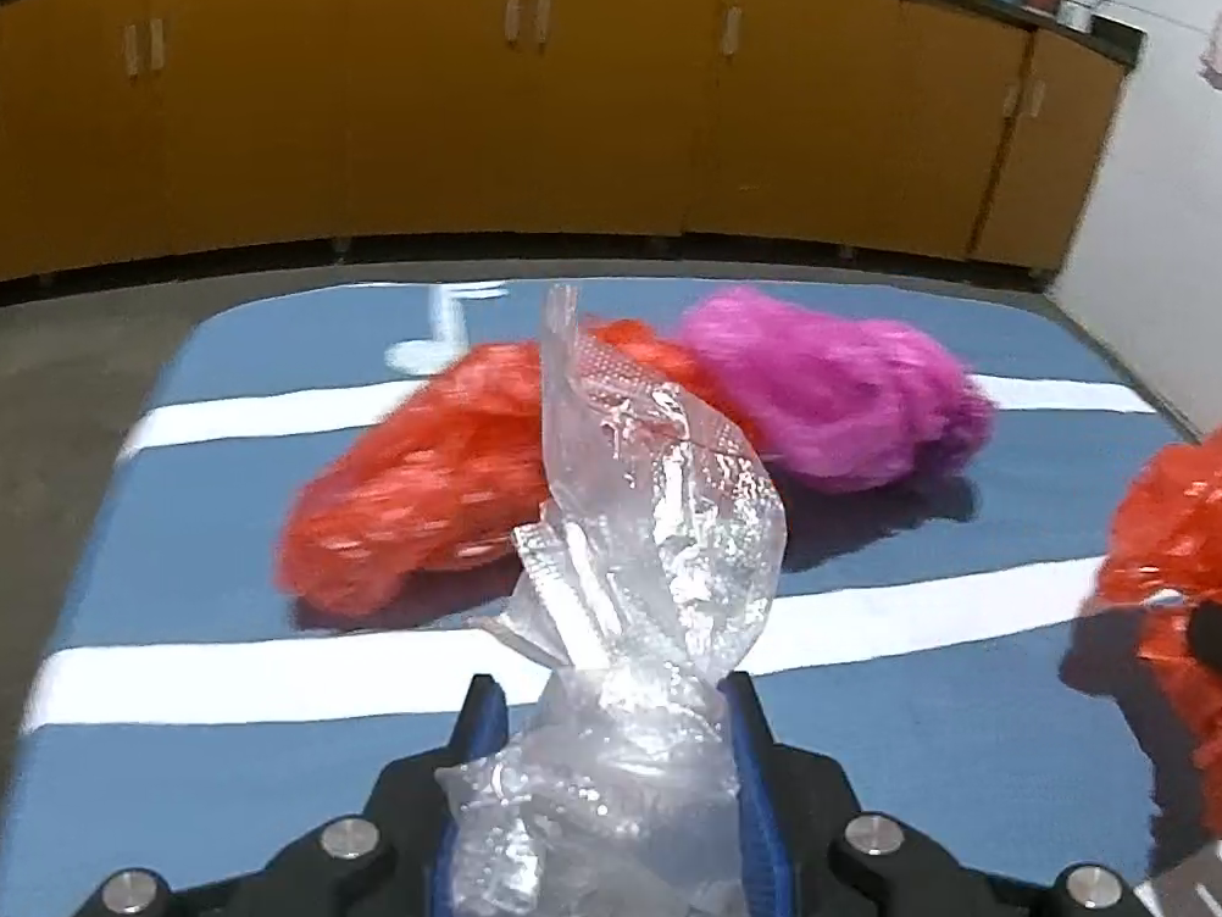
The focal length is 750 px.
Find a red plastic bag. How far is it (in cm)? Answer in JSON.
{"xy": [431, 492], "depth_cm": 20.0}
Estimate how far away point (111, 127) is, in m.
1.094
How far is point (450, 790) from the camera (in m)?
0.086
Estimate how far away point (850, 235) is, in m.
1.637
